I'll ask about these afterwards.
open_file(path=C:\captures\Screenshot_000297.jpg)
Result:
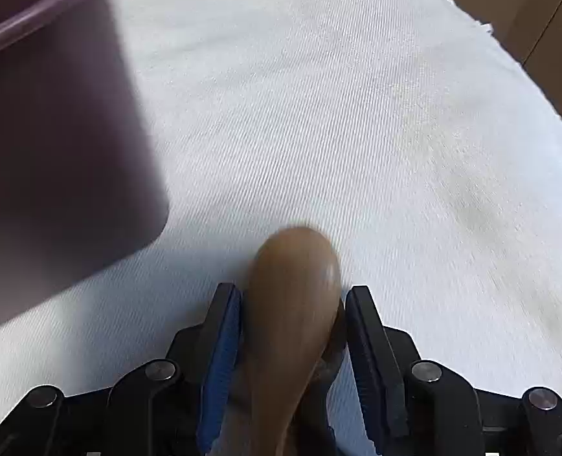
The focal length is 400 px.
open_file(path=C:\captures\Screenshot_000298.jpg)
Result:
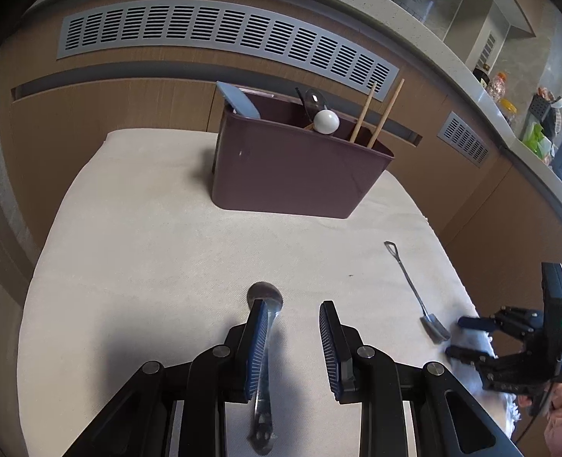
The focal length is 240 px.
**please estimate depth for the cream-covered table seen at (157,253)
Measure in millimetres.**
about 176 millimetres

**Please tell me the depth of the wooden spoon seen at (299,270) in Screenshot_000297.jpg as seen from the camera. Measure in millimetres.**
about 109 millimetres

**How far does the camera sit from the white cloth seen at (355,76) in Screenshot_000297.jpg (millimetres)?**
about 169 millimetres

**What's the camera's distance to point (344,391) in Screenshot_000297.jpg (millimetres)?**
about 121 millimetres

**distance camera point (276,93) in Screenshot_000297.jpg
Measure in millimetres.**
about 164 millimetres

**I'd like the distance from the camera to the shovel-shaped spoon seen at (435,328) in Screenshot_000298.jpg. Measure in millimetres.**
about 204 millimetres

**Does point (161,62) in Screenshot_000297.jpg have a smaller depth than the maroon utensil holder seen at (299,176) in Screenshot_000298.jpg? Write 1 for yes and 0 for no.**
1

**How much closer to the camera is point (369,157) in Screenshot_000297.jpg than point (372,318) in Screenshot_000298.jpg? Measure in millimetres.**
42 millimetres

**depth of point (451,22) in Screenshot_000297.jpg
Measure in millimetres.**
about 185 millimetres

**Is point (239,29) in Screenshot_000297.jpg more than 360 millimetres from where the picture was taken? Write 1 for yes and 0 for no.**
0

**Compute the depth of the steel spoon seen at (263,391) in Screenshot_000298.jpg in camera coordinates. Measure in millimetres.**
about 128 millimetres

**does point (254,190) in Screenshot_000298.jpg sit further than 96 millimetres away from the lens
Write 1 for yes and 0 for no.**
1

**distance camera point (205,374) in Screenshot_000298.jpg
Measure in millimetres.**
about 63 millimetres

